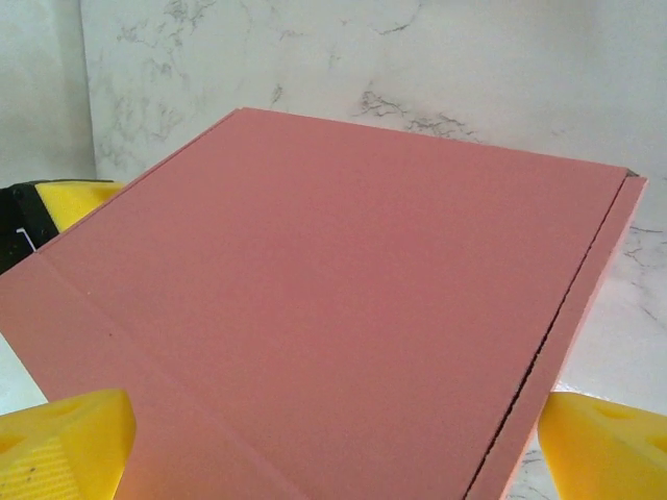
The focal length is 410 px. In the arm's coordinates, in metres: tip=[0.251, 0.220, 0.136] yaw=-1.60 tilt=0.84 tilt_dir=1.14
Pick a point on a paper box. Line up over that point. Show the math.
Paper box: at (335, 309)
Going straight down, the gripper lands at: (335, 411)
Gap right in the picture ≈ -0.016 m
Gap up in the picture ≈ 0.019 m
Picture right, in the arm's axes = (cos(yaw), sin(yaw)) = (cos(-1.60), sin(-1.60)) = (-0.029, -1.000)
Picture up, in the arm's axes = (-sin(yaw), cos(yaw)) = (1.000, -0.029)
Move = gap right × picture right + gap up × picture up = -0.016 × (-0.029, -1.000) + 0.019 × (1.000, -0.029) = (0.019, 0.015) m
Target = tip + move = (0.251, 0.220) + (0.019, 0.015) = (0.270, 0.235) m
Length of the move = √(0.019² + 0.015²) = 0.024 m
Lined up before moving (within 0.02 m)? 0.024 ≥ 0.02, so no
